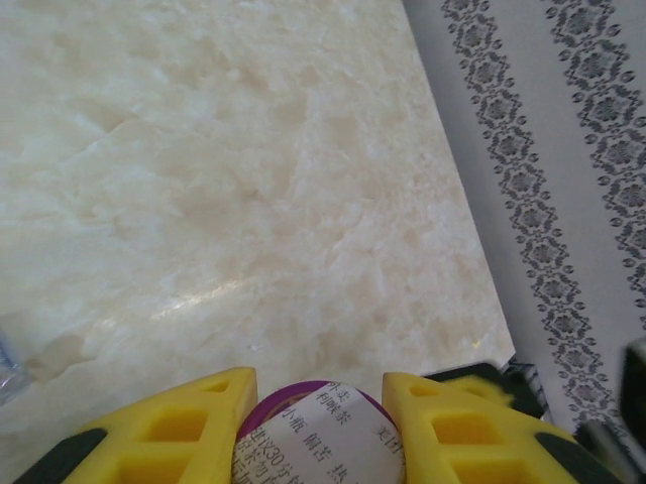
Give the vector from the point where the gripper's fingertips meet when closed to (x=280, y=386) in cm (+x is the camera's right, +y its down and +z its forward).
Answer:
(-3.6, 10.5, 29.5)

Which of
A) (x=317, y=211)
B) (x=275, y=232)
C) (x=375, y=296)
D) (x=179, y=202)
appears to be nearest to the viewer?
(x=179, y=202)

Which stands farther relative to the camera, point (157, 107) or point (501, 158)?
point (501, 158)

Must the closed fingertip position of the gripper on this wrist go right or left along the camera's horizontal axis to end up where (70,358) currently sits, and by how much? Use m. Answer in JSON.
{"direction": "left", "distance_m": 0.183}

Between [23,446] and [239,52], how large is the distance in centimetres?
39.8

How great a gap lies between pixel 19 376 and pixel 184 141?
0.750 feet

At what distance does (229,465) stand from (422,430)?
3.4cm

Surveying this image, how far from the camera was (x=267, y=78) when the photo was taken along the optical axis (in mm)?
446

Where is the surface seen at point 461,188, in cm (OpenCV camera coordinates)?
(23.7, -9.3, 64.4)

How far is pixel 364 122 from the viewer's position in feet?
1.738

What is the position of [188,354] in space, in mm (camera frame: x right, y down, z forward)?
(-111, 94, 343)

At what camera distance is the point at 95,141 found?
1.070 ft

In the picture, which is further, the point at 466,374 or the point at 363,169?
the point at 363,169

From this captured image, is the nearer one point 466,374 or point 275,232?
point 466,374

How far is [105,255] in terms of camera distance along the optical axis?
31.7cm

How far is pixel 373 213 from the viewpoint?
20.10 inches

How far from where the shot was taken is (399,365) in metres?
0.491

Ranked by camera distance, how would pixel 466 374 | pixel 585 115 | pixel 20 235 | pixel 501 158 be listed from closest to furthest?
pixel 466 374 < pixel 20 235 < pixel 585 115 < pixel 501 158

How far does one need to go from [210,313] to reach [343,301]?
159mm

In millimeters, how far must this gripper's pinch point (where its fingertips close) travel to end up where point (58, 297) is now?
277

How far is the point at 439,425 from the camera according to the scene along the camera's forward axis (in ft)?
0.234

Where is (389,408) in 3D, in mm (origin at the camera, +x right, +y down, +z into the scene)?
(15, 35, 83)

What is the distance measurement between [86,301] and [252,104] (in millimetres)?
256

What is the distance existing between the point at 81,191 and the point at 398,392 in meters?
0.320

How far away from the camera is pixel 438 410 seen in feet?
0.235

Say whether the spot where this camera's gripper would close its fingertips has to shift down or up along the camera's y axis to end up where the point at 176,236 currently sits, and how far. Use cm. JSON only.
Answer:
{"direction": "up", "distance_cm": 4.2}

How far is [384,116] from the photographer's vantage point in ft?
1.829
